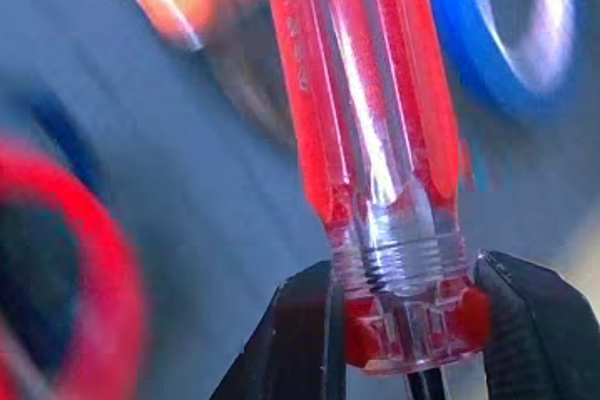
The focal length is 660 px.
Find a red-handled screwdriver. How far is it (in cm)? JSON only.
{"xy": [356, 34], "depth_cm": 9.8}
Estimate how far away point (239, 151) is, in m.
0.257
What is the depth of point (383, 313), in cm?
9.5
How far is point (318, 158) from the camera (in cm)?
10.0
